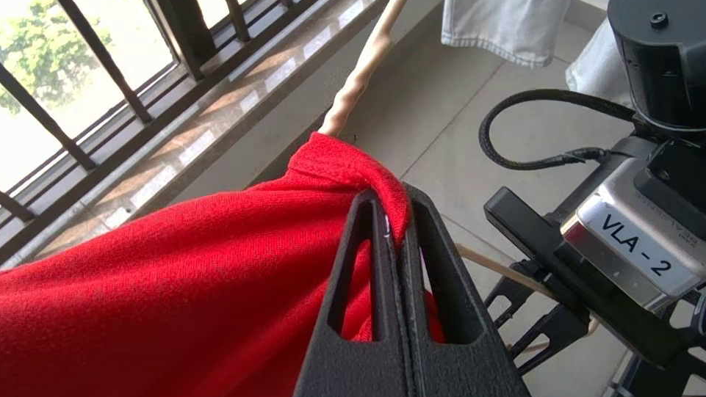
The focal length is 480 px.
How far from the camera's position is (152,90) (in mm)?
932

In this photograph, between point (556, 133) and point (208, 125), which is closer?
point (208, 125)

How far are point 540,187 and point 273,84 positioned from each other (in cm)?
66.9

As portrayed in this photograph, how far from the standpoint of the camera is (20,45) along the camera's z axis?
70.4cm

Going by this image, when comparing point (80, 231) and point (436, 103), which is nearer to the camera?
point (80, 231)

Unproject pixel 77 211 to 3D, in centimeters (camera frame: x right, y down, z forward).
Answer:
(-50.1, 2.4, 85.8)

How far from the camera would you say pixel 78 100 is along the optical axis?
82.2 centimetres

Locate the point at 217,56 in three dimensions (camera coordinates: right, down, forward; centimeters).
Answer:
(-27.7, -28.7, 97.8)

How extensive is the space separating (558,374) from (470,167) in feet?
1.712

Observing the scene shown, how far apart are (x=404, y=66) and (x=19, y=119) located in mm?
984

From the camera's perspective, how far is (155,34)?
2.986 ft

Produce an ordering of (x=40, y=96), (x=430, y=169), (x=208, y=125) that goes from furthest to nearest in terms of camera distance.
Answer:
(x=430, y=169) > (x=208, y=125) > (x=40, y=96)

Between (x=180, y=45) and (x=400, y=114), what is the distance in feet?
2.063

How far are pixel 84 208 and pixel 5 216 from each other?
0.392ft

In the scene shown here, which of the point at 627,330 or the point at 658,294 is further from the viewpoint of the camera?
the point at 627,330

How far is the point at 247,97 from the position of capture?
1008mm

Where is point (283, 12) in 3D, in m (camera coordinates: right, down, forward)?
(-0.148, -0.395, 1.030)

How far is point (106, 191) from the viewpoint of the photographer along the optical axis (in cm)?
88.3

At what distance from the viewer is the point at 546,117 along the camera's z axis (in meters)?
1.265

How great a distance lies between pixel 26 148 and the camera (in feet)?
2.576

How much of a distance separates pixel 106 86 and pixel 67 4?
0.642 ft

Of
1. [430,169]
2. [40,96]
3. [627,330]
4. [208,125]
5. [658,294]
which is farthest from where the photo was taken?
[430,169]

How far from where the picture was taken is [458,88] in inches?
53.14
